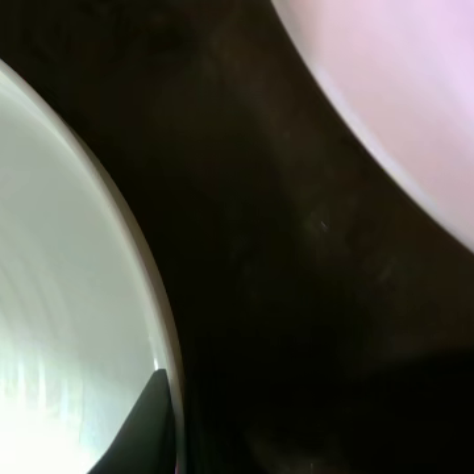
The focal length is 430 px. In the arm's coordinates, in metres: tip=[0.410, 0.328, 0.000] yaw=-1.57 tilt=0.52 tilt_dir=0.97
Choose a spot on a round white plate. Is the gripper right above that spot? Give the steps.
Round white plate: pixel (9, 331)
Going straight down, the gripper lands at: (187, 383)
Gap right in the image ≈ -0.056 m
Gap up in the image ≈ 0.004 m
Image right, in the arm's axes = (cos(yaw), sin(yaw)) = (cos(-1.57), sin(-1.57)) = (0.001, -1.000)
Image up, in the arm's axes = (-sin(yaw), cos(yaw)) = (1.000, 0.001)
Move = gap right × image right + gap up × image up = -0.056 × (0.001, -1.000) + 0.004 × (1.000, 0.001) = (0.004, 0.056) m
Target = tip + move = (0.410, 0.328) + (0.004, 0.056) = (0.414, 0.384) m
Length of the move = √(0.004² + 0.056²) = 0.056 m
Lined up (within 0.02 m)? 0.056 ≥ 0.02, so no
